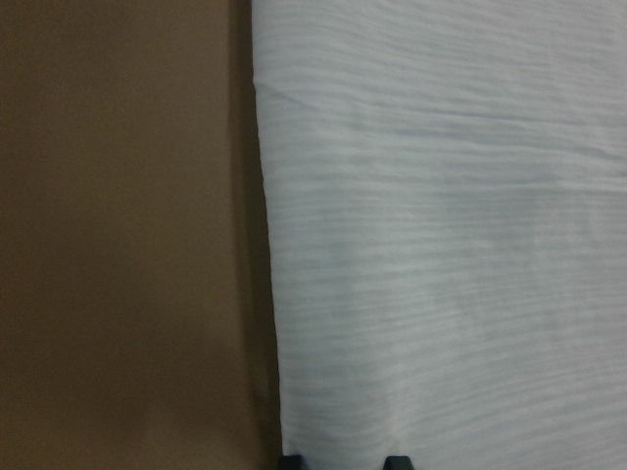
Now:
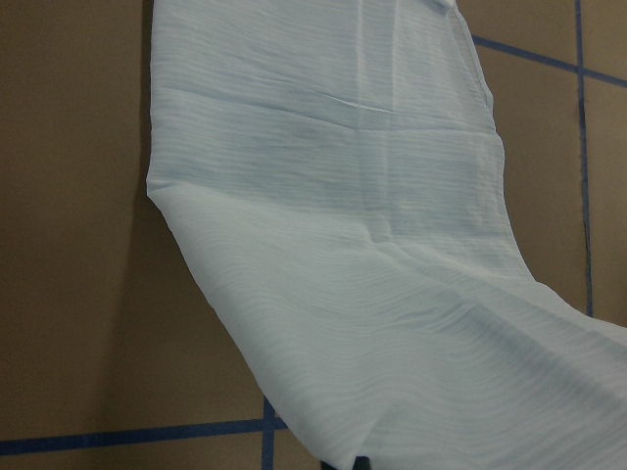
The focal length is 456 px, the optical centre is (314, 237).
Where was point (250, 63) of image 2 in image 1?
out of view
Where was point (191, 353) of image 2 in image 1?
out of view
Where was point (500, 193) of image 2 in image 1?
out of view
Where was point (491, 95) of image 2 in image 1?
out of view
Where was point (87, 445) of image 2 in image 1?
out of view
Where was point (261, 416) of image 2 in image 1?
out of view
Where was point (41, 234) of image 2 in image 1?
out of view
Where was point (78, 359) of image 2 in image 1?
out of view
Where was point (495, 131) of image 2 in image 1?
out of view
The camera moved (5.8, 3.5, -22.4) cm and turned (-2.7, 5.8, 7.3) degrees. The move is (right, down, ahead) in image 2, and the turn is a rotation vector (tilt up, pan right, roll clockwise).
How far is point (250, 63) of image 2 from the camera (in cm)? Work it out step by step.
Match in image 1: out of view, so can't triangulate
Depth ≈ 40.2 cm
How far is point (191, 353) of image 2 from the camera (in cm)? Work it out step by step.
Match in image 1: out of view, so can't triangulate
Depth ≈ 36.5 cm
